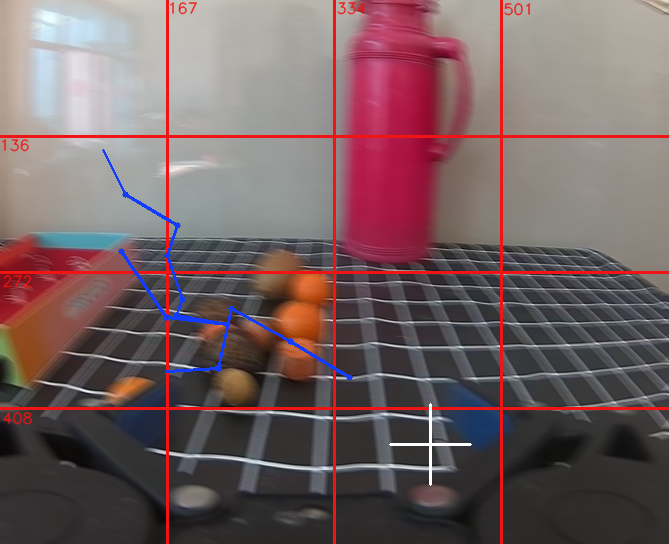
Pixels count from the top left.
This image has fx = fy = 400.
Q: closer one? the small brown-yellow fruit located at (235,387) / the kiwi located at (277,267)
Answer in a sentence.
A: Between the kiwi located at (277,267) and the small brown-yellow fruit located at (235,387), the nearer to the camera turns out to be the small brown-yellow fruit.
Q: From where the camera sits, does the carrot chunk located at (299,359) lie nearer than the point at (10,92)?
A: Yes.
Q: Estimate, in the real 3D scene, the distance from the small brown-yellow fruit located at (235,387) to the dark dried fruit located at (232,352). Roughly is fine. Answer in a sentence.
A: Measured in 3D, the distance from the small brown-yellow fruit located at (235,387) to the dark dried fruit located at (232,352) is 3cm.
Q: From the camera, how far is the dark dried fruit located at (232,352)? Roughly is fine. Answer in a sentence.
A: The image puts the dark dried fruit located at (232,352) at a depth of 28cm.
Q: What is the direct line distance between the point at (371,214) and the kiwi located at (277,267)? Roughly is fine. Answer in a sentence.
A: The 3D distance between the point at (371,214) and the kiwi located at (277,267) comes to 18cm.
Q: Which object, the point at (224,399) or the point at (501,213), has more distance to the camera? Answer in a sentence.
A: Between the point at (224,399) and the point at (501,213), the more distant from the lens is the point at (501,213).
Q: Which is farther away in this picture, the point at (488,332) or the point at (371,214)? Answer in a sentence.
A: In this photo, of the point at (488,332) and the point at (371,214), the more distant one is the point at (371,214).
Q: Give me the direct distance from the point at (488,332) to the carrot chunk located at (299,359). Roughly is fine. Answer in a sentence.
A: Taking depth into account, the point at (488,332) and the carrot chunk located at (299,359) are 19cm apart.
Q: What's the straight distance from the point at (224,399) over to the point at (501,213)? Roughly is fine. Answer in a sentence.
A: distance from the point at (224,399) to the point at (501,213) is roughly 56cm
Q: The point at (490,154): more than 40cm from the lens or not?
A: Yes.
